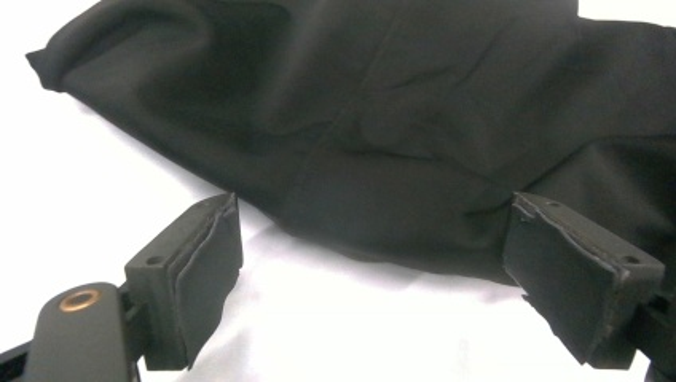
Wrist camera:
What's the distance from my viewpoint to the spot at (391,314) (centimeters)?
It's 13.2 cm away.

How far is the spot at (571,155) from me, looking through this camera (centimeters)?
The depth is 17.2 cm.

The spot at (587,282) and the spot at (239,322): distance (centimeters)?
Straight line: 10.4 cm.

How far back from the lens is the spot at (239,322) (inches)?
4.8 in.

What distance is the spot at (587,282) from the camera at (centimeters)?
The spot at (587,282) sits about 6.9 cm away.

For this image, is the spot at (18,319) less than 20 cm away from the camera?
yes

